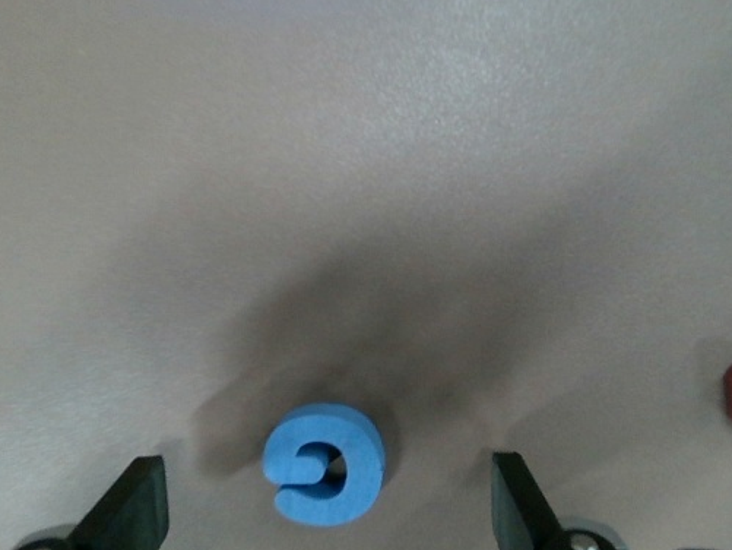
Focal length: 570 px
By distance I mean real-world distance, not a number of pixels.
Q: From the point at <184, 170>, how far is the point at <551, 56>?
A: 94 millimeters
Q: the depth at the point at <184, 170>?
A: 143 millimeters
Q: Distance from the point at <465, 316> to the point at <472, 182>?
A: 34 millimeters
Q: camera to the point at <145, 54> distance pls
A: 138 millimeters
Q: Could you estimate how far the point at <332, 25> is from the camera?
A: 134 millimeters
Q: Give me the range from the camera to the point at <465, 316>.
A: 145 millimeters
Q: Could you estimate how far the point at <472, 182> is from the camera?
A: 139 millimeters
